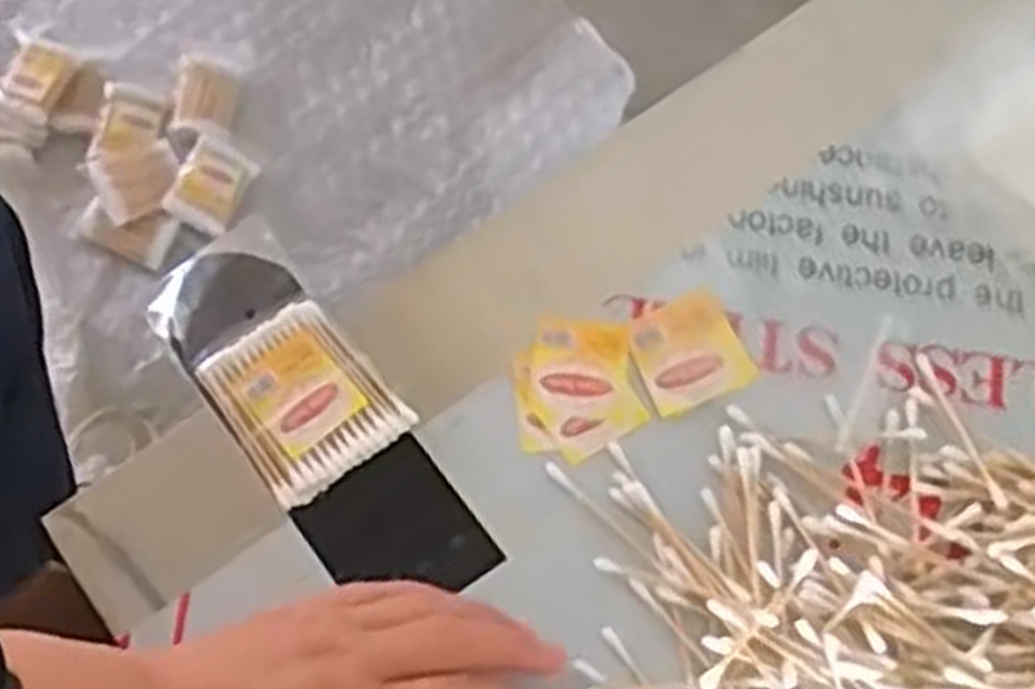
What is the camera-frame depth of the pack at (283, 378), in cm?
51.8
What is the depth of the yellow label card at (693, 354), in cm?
51.6
